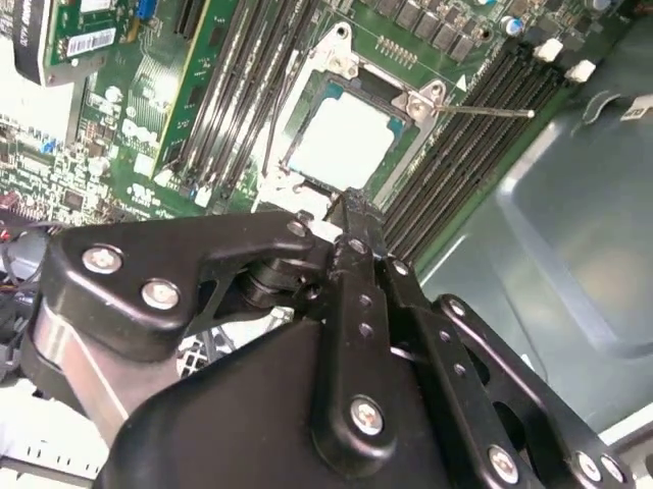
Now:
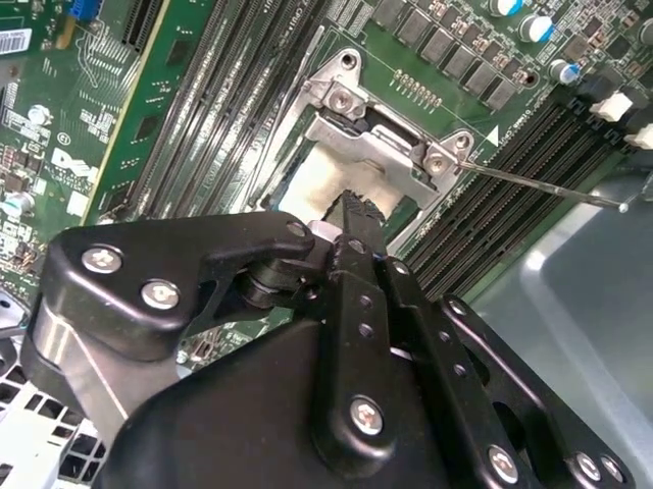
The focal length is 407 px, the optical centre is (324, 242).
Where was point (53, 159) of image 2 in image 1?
[123, 128]
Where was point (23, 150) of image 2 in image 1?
[101, 123]
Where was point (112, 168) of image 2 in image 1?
[172, 128]
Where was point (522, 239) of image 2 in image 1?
[495, 168]
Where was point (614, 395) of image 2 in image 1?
[555, 269]
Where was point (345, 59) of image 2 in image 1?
[339, 31]
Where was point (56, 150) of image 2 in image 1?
[125, 121]
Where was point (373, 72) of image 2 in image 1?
[362, 40]
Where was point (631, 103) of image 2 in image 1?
[562, 45]
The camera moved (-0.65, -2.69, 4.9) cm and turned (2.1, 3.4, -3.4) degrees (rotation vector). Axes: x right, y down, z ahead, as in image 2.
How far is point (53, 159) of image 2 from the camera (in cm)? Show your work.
Same point in image 1: (123, 128)
Lens distortion: small
Without the rotation = (123, 128) rotated by (-2.1, -3.4, 3.4) degrees = (101, 128)
Disparity in x = 101 - 53 = 48 px
Pixels from centre = 101 - 324 = -223 px
Depth = (focal length · move right - pixels from centre · move ahead) / disparity = (407 · (-0.65) - (-223) · 4.9) / 48 = (-264.55 - (-1092.7)) / 48 = 828.15 / 48 = 17.3 cm
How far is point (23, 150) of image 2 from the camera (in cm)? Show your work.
Same point in image 1: (101, 123)
Lens distortion: small
Without the rotation = (101, 123) rotated by (-2.1, -3.4, 3.4) degrees = (78, 121)
Disparity in x = 78 - 23 = 55 px
Pixels from centre = 78 - 324 = -246 px
Depth = (focal length · move right - pixels from centre · move ahead) / disparity = (407 · (-0.65) - (-246) · 4.9) / 55 = (-264.55 - (-1205.4)) / 55 = 940.85 / 55 = 17.1 cm
